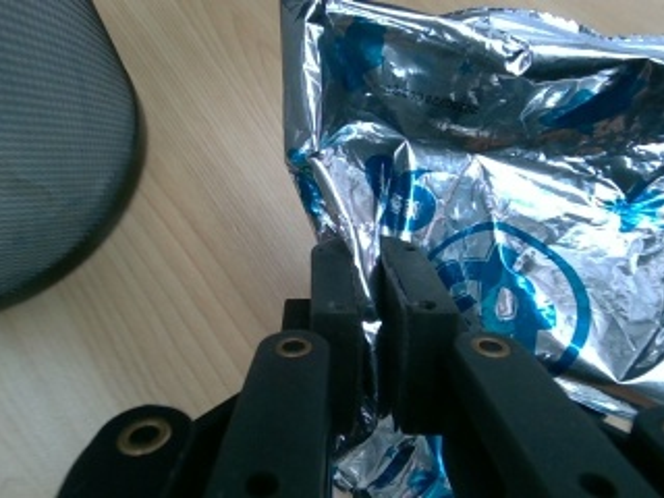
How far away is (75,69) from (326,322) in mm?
174

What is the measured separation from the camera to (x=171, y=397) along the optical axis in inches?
8.08

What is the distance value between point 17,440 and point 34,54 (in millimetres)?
166

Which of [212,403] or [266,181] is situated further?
[266,181]

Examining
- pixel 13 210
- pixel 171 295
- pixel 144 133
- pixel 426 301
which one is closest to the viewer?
pixel 426 301

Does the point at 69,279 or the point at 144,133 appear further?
the point at 144,133

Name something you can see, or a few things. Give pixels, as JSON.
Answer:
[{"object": "crumpled foil pouch", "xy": [526, 196]}]

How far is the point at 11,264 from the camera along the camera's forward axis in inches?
8.03

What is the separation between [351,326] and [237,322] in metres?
0.149

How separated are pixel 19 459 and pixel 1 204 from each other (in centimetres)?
11.4

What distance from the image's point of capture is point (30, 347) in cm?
21.5

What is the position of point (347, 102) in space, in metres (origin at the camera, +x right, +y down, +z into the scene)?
(0.005, -0.043, 0.133)

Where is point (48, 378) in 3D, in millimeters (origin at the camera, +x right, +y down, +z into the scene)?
(-134, 61, 209)

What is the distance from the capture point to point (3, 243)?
0.627 ft

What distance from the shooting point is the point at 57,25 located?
16.8 cm

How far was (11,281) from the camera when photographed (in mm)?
212

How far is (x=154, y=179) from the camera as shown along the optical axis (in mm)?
248

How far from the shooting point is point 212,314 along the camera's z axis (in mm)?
219
